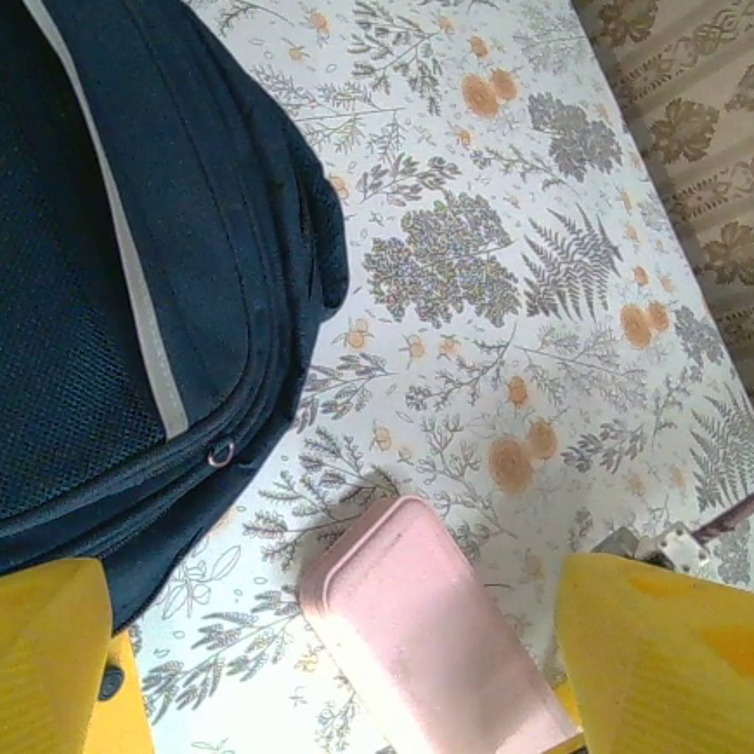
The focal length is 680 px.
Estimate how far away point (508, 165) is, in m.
0.555
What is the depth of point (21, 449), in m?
0.207
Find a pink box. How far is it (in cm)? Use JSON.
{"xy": [432, 659], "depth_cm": 34.1}
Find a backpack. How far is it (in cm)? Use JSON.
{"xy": [56, 247], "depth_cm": 22.8}
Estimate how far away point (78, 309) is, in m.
0.227
